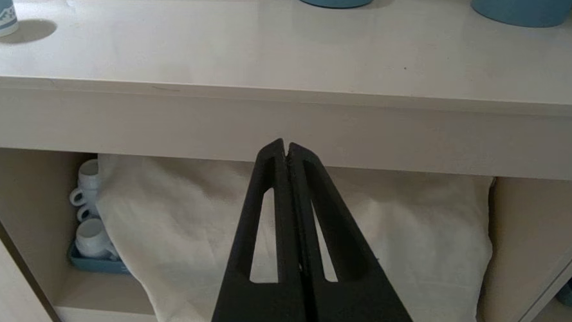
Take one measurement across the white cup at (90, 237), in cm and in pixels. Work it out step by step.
Real span: about 7.9 cm
Edge pixels: (83, 221), (100, 258)
Span in pixels = sqrt((100 - 83)^2 + (258 - 221)^2) = 41 px
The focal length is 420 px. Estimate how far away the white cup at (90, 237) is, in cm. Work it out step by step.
Depth = focal length * real span / span in pixels = 420 * 7.9 / 41 = 80.9 cm
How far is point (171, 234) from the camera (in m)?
0.746
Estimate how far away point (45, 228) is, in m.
0.740
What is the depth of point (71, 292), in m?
0.798
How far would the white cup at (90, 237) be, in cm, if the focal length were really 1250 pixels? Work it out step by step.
Depth = focal length * real span / span in pixels = 1250 * 7.9 / 41 = 240.9 cm
